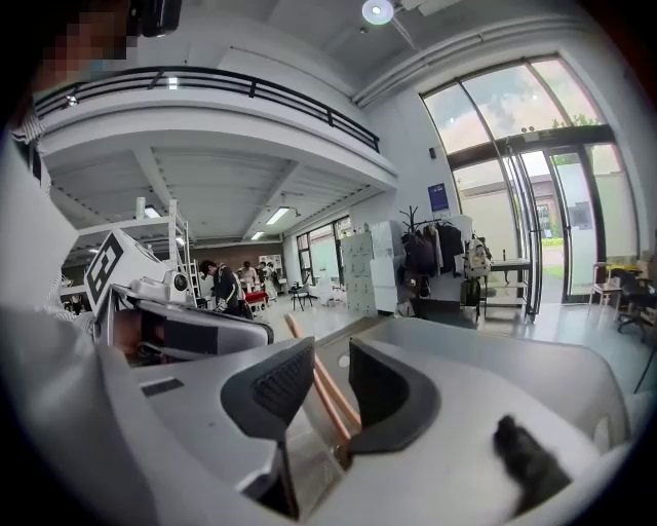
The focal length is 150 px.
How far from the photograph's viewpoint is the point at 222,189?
228.1 centimetres

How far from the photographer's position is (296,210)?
341.5 cm

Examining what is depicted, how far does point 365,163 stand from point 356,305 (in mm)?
2800

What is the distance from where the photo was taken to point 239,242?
5211 mm

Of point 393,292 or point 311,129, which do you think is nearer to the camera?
point 311,129

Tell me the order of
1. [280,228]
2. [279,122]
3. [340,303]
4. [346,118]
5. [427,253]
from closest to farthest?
[279,122] < [427,253] < [346,118] < [340,303] < [280,228]

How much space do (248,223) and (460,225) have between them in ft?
17.009

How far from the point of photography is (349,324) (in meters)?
2.953

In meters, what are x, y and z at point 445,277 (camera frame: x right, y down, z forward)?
(1.901, 0.253, 2.273)

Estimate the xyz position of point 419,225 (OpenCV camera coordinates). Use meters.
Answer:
(1.485, -0.638, 2.403)

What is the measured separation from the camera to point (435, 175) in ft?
7.109

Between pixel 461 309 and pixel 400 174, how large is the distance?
8.888ft

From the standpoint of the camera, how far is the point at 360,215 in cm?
352.9

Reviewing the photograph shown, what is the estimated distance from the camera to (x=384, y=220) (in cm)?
307.5

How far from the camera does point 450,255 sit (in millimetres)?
2026

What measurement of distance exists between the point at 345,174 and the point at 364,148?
550 millimetres

